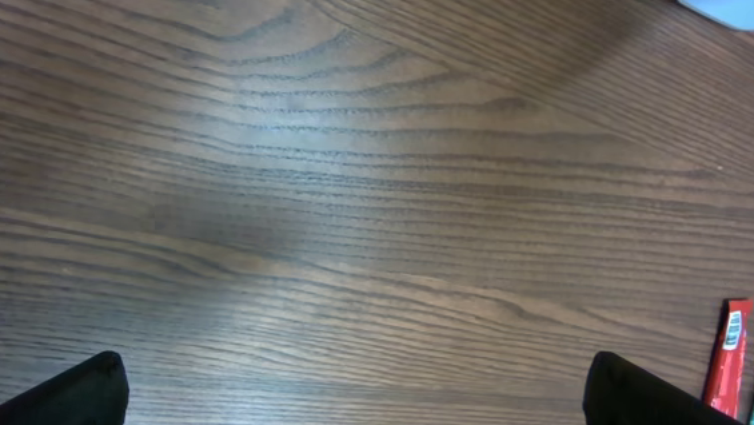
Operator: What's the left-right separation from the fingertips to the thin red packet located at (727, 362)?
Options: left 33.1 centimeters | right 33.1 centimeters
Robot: right 33.1 centimeters
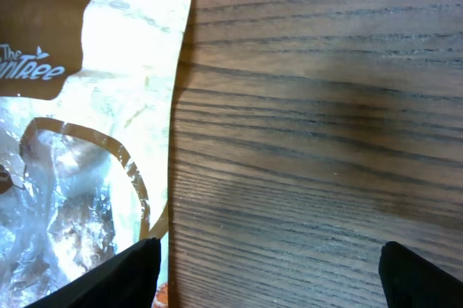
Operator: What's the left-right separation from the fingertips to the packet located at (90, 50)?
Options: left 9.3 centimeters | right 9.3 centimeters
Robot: left 9.3 centimeters
